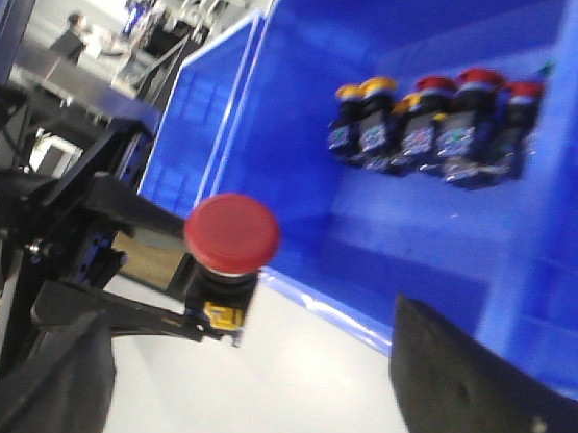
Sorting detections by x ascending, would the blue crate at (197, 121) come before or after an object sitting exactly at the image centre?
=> before
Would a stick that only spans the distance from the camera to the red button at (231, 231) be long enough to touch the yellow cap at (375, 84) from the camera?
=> no
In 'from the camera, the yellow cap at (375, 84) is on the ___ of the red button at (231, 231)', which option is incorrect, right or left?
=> left
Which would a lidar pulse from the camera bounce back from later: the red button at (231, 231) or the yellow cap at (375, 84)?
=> the yellow cap
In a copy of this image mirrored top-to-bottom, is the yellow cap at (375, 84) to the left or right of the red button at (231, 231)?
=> right
